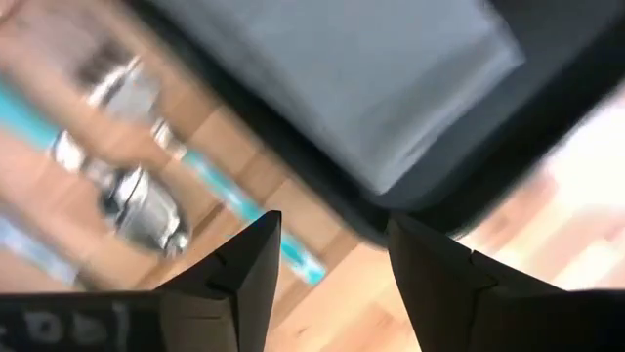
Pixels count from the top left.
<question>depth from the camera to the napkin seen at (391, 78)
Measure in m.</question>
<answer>It's about 0.187m away.</answer>
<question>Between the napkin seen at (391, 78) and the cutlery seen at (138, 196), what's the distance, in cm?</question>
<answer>They're about 16.3cm apart.</answer>
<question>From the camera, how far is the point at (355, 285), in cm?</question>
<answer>24.1cm.</answer>
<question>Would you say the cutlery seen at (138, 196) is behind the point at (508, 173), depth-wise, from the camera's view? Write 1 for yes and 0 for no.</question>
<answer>0</answer>
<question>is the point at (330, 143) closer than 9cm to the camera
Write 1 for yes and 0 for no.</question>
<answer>0</answer>
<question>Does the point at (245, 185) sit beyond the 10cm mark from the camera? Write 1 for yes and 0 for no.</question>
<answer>1</answer>
